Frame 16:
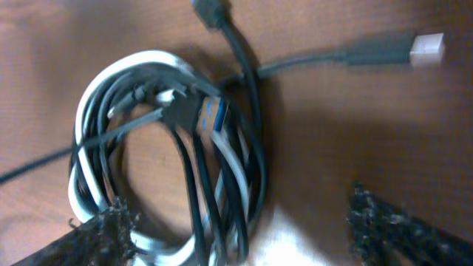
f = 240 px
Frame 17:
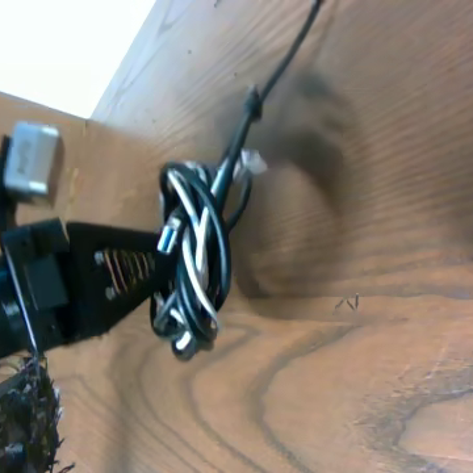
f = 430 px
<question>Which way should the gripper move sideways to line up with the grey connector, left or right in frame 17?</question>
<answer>left</answer>
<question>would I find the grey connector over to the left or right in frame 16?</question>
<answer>right</answer>
